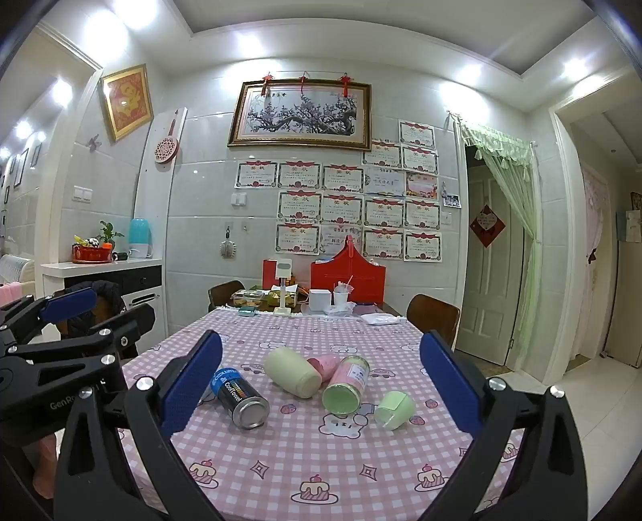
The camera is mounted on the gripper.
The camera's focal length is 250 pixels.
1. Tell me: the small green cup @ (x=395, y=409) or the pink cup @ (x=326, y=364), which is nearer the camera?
The nearer one is the small green cup.
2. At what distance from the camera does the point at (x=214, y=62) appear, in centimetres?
142.6 cm, roughly.
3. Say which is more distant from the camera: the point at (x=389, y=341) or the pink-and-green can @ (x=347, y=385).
The point at (x=389, y=341), it's more distant.
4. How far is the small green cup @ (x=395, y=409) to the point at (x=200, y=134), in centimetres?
Around 191.1 cm, point to point.
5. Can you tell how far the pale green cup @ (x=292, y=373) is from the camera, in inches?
Its depth is about 16.4 in.
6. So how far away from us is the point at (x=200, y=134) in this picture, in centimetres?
Somewhere near 148.7 cm.
